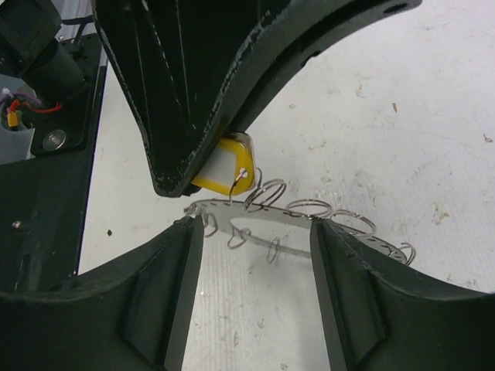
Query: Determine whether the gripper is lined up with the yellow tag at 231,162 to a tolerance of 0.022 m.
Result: no
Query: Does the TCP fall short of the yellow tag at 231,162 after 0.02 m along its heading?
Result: no
